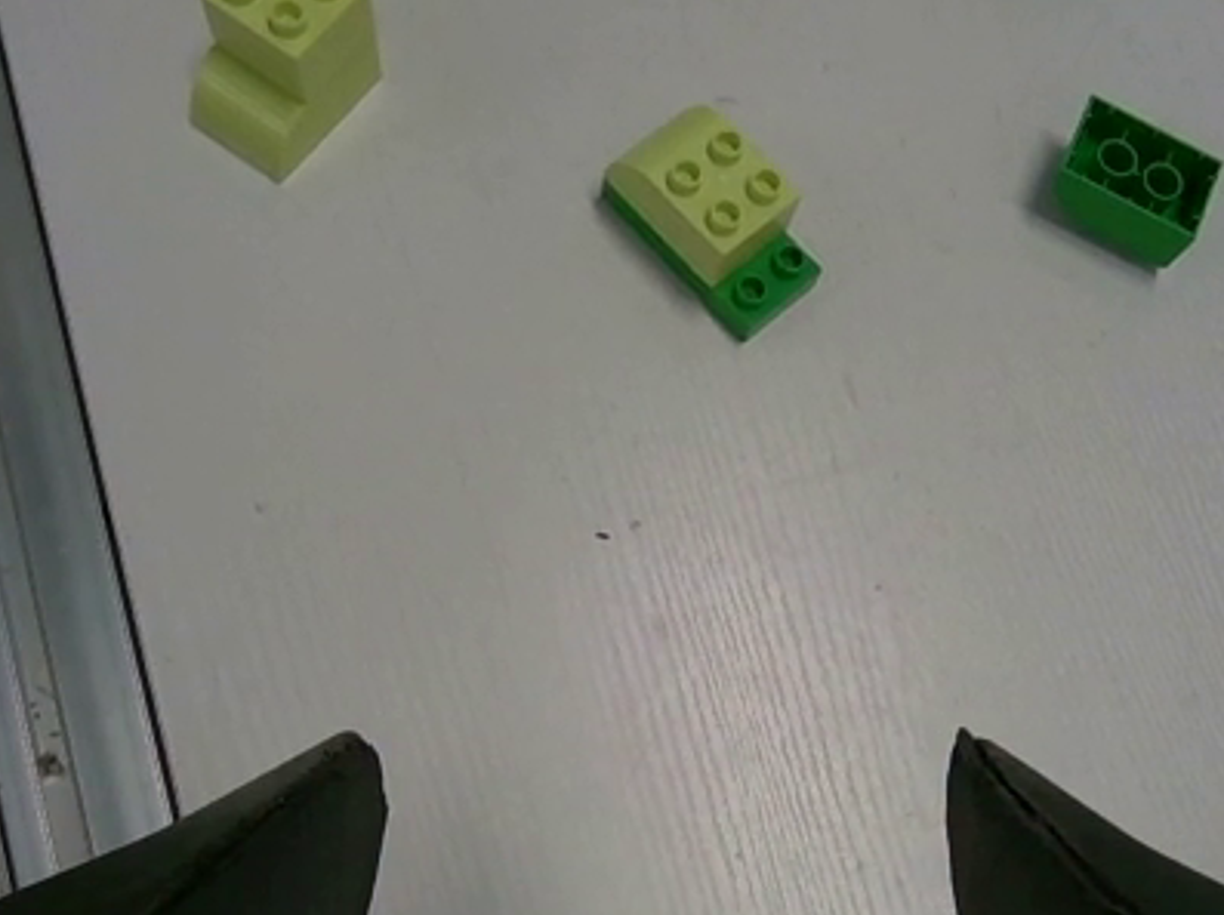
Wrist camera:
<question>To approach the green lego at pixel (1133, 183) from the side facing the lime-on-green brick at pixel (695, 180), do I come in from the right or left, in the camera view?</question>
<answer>Left</answer>
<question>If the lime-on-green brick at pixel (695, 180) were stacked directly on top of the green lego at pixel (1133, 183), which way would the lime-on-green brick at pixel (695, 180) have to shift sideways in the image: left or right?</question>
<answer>Right</answer>
